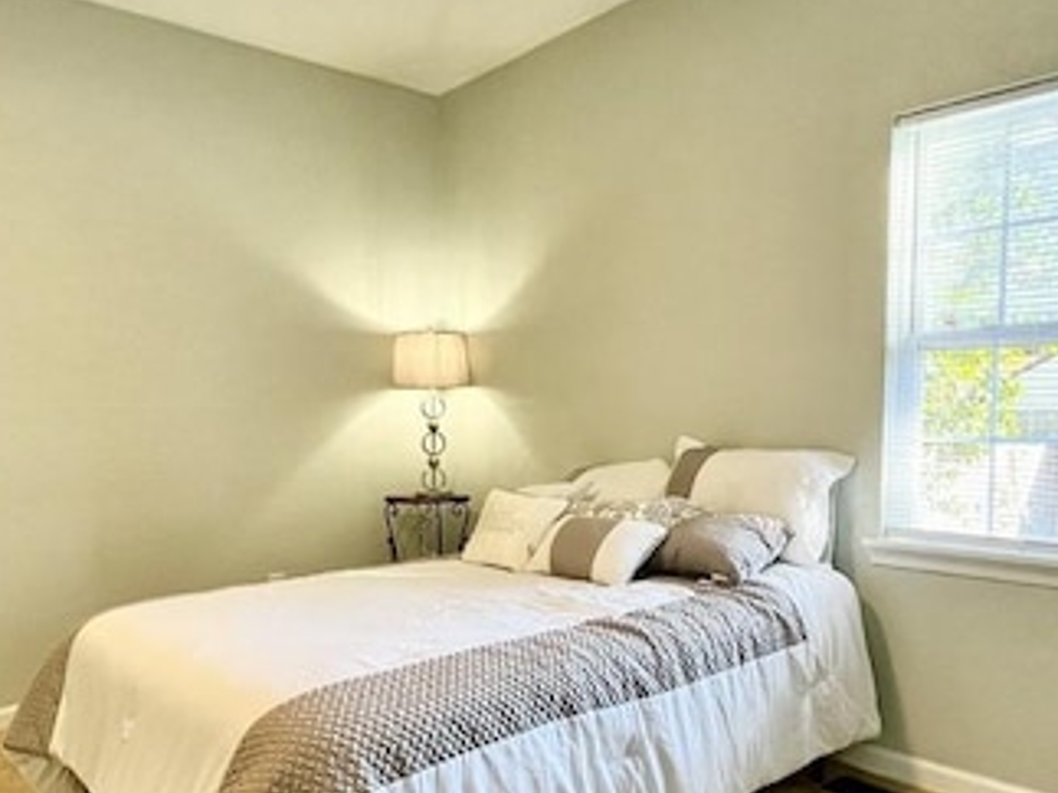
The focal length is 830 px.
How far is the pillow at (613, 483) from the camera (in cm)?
319.1
